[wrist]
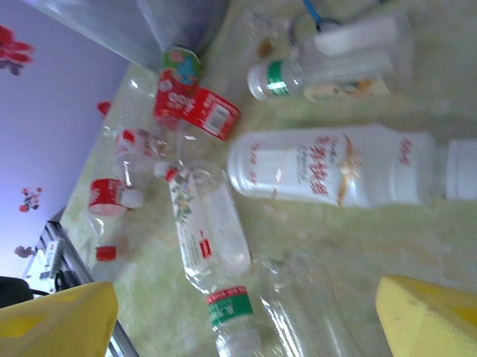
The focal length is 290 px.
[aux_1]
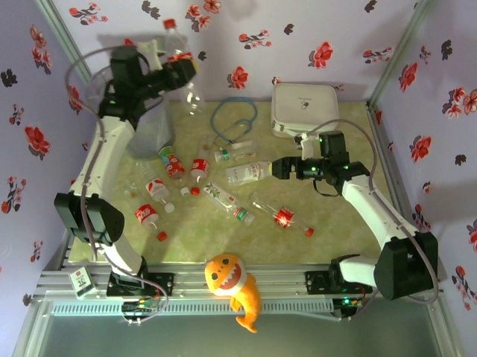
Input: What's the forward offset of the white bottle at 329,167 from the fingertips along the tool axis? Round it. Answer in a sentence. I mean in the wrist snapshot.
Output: Projected onto the approach axis, the distance from the fingertips to the white bottle at 329,167 comes to 13 cm.
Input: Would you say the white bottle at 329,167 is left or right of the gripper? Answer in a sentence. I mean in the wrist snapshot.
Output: For alignment with the white bottle at 329,167, the direction of travel is right.
